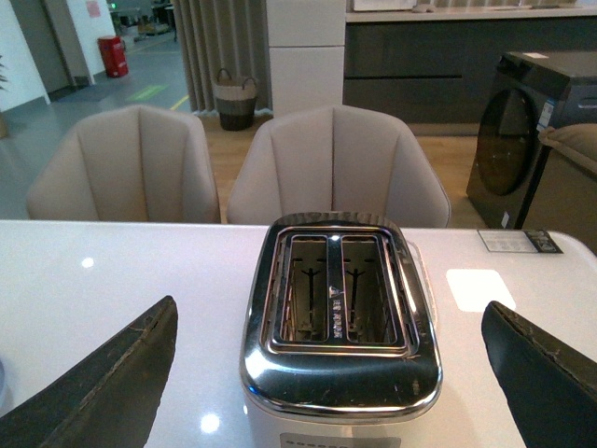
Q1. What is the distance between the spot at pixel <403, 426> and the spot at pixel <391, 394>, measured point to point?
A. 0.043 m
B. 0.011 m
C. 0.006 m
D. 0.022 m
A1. D

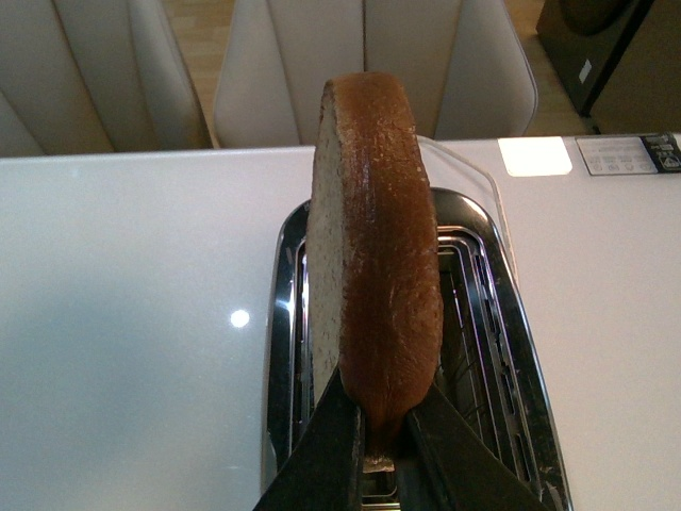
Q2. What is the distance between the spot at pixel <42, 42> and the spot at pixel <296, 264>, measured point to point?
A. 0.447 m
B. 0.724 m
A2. B

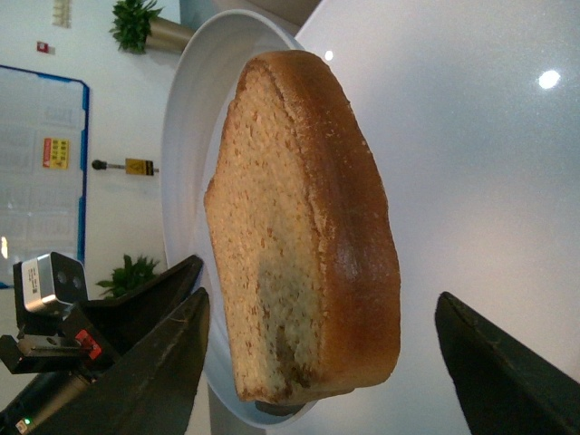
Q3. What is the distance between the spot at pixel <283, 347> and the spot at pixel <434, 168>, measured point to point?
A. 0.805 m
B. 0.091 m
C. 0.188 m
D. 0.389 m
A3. D

